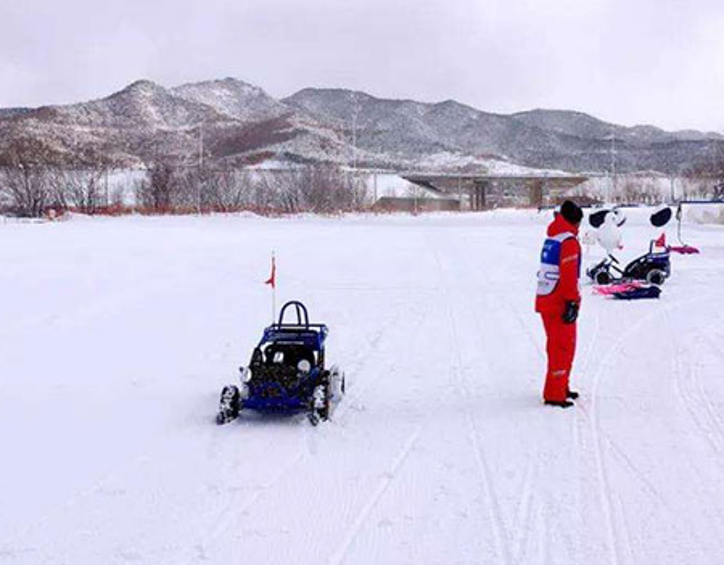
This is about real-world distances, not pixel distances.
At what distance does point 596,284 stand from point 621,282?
146 centimetres

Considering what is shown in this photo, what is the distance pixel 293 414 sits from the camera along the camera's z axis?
779cm

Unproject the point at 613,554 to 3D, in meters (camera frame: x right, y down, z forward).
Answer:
(1.46, 1.57, 4.58)

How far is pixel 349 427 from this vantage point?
7.35 meters

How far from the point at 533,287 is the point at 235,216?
53.2 m

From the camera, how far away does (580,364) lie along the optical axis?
9.87m

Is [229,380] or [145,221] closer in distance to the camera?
[229,380]

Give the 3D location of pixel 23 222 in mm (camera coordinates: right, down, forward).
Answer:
(-21615, -3902, 53066)

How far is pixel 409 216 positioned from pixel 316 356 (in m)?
71.1

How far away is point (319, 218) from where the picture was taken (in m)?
74.1

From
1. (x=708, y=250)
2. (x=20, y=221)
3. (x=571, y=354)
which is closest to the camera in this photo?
(x=571, y=354)

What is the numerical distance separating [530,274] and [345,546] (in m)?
17.1

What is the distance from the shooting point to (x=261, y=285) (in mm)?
18582

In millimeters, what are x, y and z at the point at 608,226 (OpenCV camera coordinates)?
(6773, -1534, 21225)

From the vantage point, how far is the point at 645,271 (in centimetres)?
1804

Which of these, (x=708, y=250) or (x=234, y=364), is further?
(x=708, y=250)

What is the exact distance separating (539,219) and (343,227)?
79.1 ft

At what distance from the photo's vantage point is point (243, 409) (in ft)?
25.8

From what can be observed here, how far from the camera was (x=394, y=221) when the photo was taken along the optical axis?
2730 inches

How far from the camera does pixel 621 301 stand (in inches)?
633

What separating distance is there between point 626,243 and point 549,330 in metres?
29.9

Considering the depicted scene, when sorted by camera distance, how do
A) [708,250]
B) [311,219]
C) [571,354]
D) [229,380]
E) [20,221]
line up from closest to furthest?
1. [571,354]
2. [229,380]
3. [708,250]
4. [20,221]
5. [311,219]
